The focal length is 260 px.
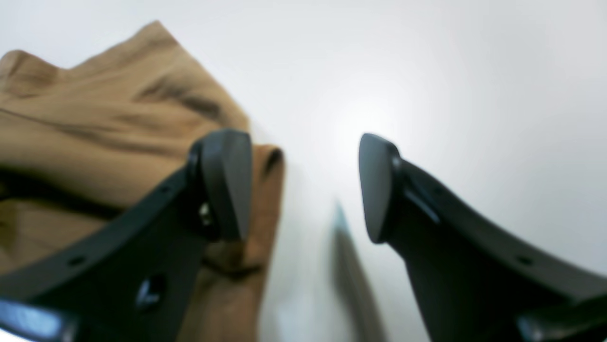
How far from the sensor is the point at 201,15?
7.26 inches

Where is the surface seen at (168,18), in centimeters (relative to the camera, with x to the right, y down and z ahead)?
(-9.9, -11.1, 18.7)

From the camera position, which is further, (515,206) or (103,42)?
(103,42)

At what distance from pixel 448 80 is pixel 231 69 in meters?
0.137

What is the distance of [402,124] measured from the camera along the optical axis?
151 mm

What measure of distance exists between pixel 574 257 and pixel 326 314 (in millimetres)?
126

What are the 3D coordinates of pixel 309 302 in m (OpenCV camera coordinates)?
(0.003, 0.065, 0.128)

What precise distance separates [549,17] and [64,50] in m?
0.338

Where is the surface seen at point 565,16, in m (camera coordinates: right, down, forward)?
(0.174, -0.103, 0.169)

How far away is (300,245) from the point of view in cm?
13.7

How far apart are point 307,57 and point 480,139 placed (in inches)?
4.49

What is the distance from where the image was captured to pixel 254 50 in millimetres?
173

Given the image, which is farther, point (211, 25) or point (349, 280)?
point (211, 25)

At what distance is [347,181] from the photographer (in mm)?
145

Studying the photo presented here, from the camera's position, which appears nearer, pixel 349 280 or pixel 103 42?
pixel 349 280

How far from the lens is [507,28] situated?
0.549ft

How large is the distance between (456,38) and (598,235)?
0.439 feet

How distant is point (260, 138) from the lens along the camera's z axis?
0.514ft

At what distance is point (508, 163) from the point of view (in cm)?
14.1

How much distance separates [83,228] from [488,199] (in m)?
0.210

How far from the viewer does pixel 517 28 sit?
16.7 centimetres
